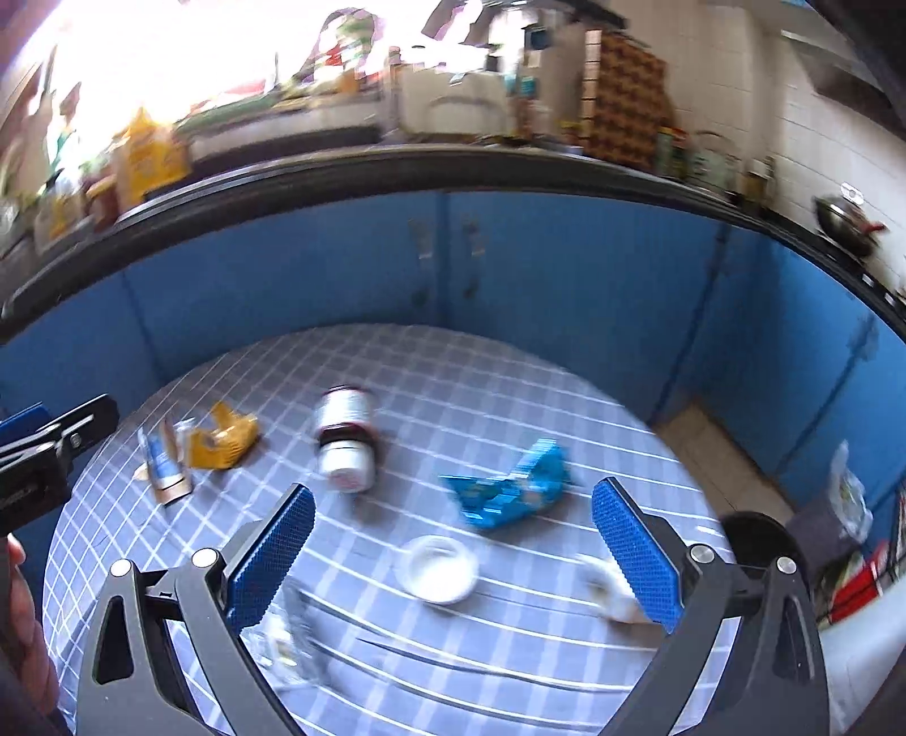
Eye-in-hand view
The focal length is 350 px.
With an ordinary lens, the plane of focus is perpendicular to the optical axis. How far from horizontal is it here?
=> Approximately 51°
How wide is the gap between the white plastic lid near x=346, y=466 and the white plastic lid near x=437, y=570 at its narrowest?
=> Approximately 4.4cm
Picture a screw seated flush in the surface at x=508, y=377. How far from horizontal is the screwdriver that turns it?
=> Approximately 90°
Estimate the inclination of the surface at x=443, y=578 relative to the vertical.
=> Approximately 72°
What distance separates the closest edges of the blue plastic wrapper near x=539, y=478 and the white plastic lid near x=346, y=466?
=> Approximately 4.5cm
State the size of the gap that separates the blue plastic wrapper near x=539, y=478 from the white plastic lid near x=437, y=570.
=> Approximately 1.4cm
